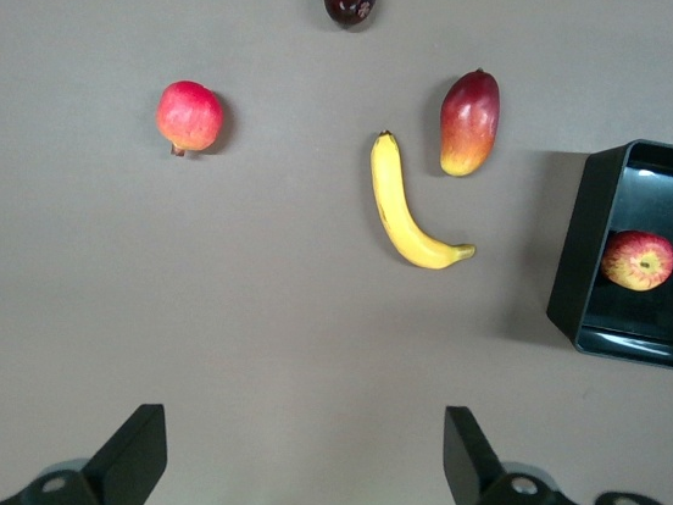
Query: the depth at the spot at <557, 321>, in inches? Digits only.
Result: 23.2
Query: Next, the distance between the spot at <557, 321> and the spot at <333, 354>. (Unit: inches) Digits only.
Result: 11.5
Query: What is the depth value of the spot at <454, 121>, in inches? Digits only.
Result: 21.5
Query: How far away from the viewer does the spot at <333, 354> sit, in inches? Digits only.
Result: 25.5
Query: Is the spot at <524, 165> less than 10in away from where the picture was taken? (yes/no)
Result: no
